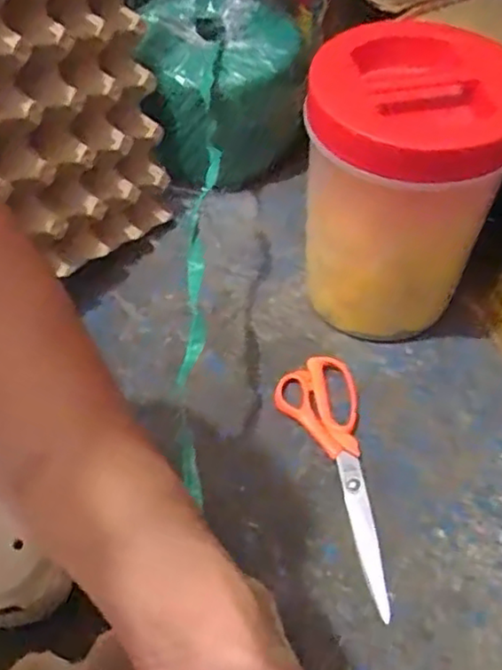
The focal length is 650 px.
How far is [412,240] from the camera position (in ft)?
1.654

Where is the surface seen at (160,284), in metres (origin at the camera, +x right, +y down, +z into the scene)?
(-0.095, -0.053, 0.690)

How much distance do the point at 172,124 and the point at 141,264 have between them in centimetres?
15.4

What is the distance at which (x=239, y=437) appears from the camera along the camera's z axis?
1.879ft

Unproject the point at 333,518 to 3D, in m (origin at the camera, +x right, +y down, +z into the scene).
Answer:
(0.065, 0.146, 0.524)

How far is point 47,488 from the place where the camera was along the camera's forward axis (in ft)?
0.877

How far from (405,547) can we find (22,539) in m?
0.282

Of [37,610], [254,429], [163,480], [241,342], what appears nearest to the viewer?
[163,480]

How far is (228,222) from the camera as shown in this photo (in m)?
0.735

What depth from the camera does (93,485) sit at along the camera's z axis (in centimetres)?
26.6

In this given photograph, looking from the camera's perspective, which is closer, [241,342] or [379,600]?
[379,600]

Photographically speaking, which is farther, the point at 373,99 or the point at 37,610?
the point at 373,99

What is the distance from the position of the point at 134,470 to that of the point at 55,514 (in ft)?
0.116

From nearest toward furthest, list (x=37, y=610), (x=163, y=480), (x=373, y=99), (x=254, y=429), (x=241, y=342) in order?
(x=163, y=480) → (x=37, y=610) → (x=373, y=99) → (x=254, y=429) → (x=241, y=342)

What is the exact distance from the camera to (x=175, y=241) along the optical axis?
741 mm

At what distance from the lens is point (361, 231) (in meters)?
0.518

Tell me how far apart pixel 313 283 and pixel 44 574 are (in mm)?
333

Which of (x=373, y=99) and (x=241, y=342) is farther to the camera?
(x=241, y=342)

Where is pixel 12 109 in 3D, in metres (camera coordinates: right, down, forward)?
(-0.191, -0.181, 0.521)

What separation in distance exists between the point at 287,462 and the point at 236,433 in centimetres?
5.3

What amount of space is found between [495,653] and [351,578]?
0.358 ft

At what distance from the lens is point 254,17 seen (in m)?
0.718

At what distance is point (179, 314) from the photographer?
64.7 centimetres
